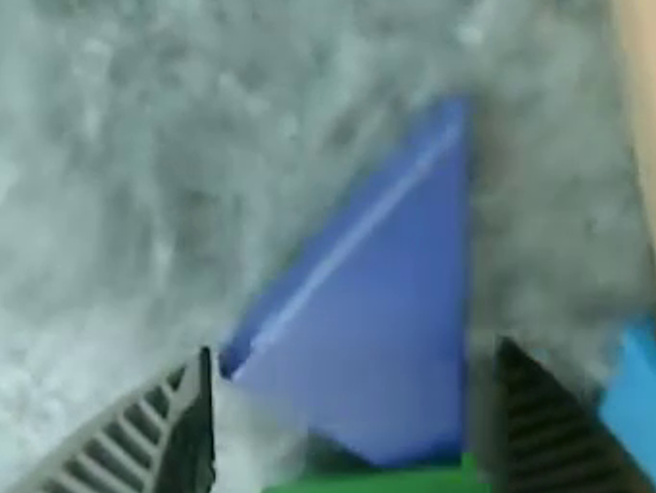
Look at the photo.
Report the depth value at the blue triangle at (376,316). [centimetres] 11.8 centimetres.
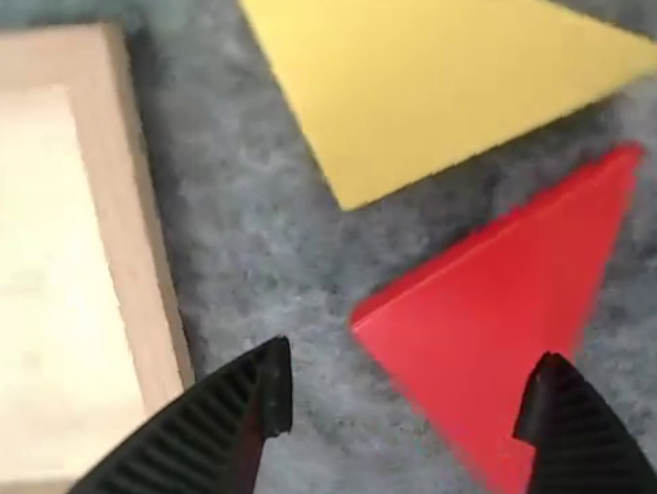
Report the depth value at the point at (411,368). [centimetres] 13.8 centimetres.
